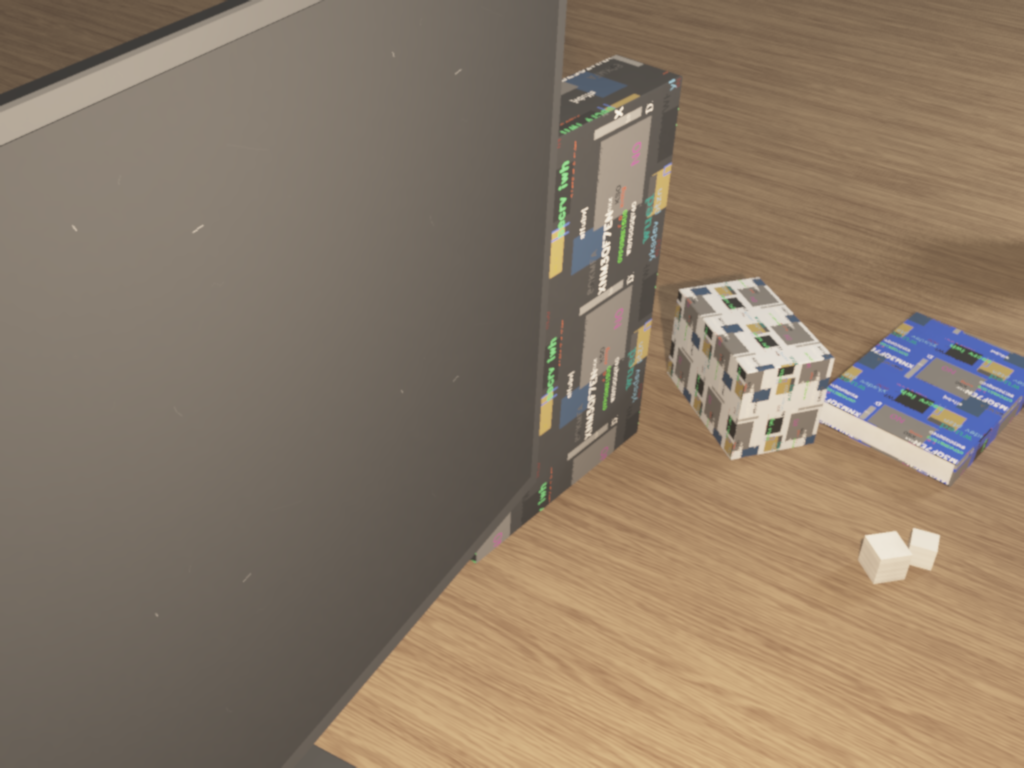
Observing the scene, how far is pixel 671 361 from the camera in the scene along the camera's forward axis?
0.965m

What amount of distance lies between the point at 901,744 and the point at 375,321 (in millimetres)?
421

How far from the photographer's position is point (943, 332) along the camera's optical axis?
100.3 cm

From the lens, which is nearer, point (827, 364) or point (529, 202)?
point (529, 202)

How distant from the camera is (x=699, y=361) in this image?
91.4 cm

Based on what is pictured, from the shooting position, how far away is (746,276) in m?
1.107

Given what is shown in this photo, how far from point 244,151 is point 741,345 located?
55.4 centimetres

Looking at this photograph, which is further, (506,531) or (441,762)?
(506,531)

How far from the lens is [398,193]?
1.546 ft

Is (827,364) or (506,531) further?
(827,364)

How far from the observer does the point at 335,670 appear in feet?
1.843

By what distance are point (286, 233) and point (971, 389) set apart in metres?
0.691

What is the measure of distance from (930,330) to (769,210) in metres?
0.266

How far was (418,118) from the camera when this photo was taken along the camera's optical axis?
0.466 meters

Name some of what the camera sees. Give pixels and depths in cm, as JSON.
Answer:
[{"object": "cube", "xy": [923, 548], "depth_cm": 79.6}, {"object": "block", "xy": [885, 557], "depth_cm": 77.9}]

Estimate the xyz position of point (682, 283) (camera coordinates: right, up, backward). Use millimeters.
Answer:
(159, 94, -1093)

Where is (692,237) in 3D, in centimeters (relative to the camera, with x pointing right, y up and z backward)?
(17.9, 14.5, -116.4)

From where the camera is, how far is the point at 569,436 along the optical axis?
82.4 cm
